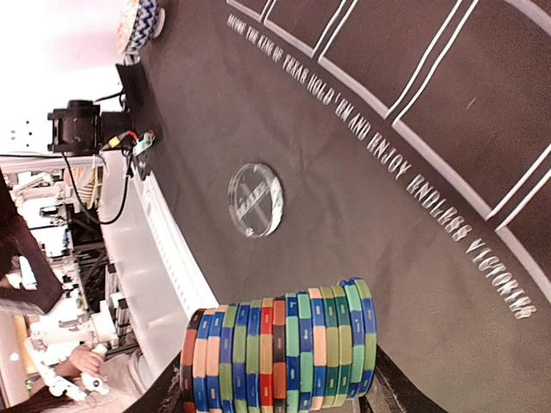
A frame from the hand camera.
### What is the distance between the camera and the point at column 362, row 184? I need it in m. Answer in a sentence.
Its depth is about 0.170 m.

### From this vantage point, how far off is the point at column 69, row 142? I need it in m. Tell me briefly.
Approximately 0.351 m.

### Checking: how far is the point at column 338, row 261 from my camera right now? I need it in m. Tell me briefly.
Around 0.189 m.

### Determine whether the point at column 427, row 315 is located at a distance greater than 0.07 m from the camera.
yes

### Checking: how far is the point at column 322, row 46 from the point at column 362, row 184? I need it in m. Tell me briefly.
Best guess: 0.098 m.

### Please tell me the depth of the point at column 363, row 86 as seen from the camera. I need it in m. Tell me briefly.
Around 0.161 m.

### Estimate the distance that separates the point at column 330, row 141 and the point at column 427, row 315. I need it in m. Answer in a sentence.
I get 0.123 m.

